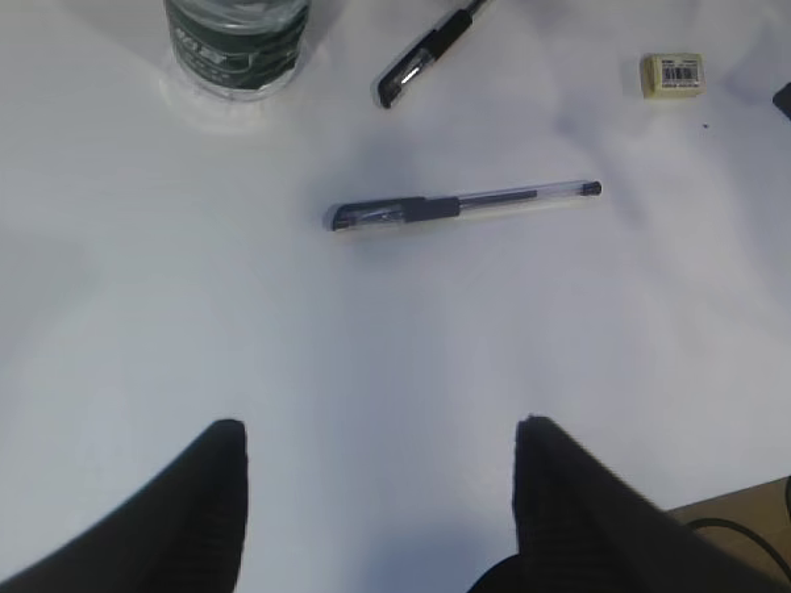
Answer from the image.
* **the pen near <406, 209> fingertip range:** 0.225 m.
* **jaw tip to the bottle distance:** 0.193 m.
